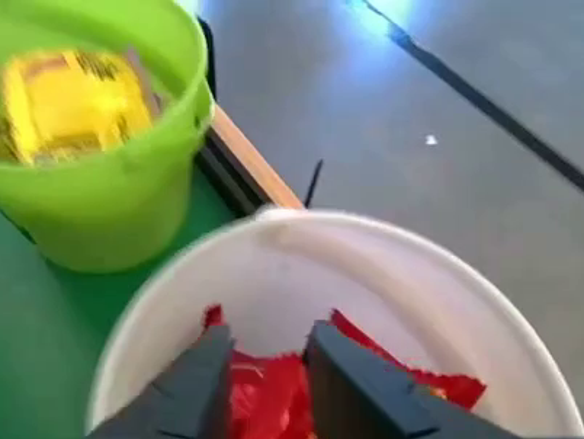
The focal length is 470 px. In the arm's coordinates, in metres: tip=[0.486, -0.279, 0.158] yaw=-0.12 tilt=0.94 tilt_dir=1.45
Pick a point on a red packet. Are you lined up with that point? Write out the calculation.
Red packet: pixel (268, 435)
Where the gripper would land if it went straight down: (263, 406)
Offset right in the image ≈ 0.001 m
Offset up in the image ≈ -0.009 m
Image right, in the arm's axes = (cos(yaw), sin(yaw)) = (cos(-0.12), sin(-0.12)) = (0.993, -0.120)
Image up, in the arm's axes = (-sin(yaw), cos(yaw)) = (0.120, 0.993)
Move = offset right × image right + offset up × image up = 0.001 × (0.993, -0.120) + (-0.009) × (0.120, 0.993) = (0.000, -0.009) m
Target = tip + move = (0.486, -0.279) + (0.000, -0.009) = (0.486, -0.288) m
Length of the move = √(0.000² + (-0.009)²) = 0.009 m
Lined up (within 0.02 m)? 0.009 < 0.02, so yes
